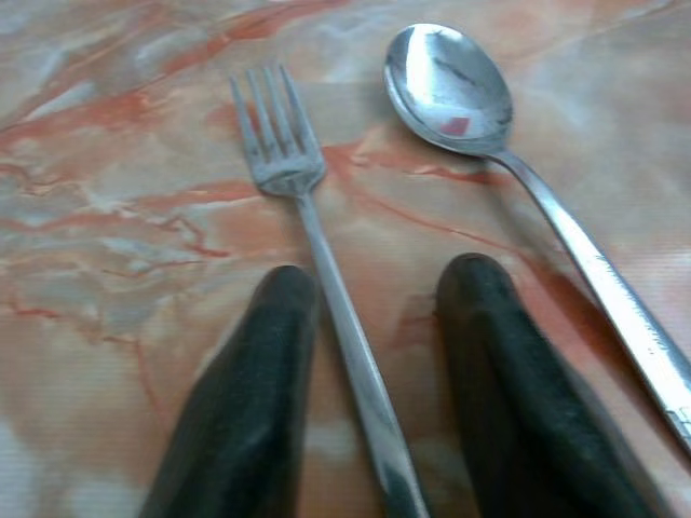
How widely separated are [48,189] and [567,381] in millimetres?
169

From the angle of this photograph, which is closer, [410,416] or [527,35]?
[410,416]

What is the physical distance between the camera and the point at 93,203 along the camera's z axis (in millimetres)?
146

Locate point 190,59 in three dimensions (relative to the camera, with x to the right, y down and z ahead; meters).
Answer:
(-0.073, -0.091, 0.199)

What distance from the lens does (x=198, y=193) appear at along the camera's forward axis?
0.145 meters

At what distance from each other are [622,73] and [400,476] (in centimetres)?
16.8

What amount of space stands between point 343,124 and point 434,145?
3.4cm

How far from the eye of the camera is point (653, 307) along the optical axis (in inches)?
4.16

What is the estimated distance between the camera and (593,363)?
99 mm

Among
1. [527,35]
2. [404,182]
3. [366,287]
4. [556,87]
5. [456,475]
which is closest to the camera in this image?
[456,475]

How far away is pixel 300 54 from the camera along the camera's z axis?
0.635 feet

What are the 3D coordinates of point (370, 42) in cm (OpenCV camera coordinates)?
(0.9, -9.7, 19.5)

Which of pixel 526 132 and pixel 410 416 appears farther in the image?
pixel 526 132

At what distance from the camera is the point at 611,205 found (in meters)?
0.127

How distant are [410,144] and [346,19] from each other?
98 millimetres

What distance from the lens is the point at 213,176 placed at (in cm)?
14.9

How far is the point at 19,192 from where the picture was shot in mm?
153

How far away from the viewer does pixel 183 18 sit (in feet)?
0.738

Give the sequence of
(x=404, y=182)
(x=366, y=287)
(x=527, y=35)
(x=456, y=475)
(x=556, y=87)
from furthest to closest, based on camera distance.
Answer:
(x=527, y=35)
(x=556, y=87)
(x=404, y=182)
(x=366, y=287)
(x=456, y=475)

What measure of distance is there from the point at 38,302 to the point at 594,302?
0.491 ft

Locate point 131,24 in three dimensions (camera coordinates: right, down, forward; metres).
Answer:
(-0.114, -0.122, 0.226)

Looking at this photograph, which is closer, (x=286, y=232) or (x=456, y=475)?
(x=456, y=475)

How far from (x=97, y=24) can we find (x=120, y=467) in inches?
9.13
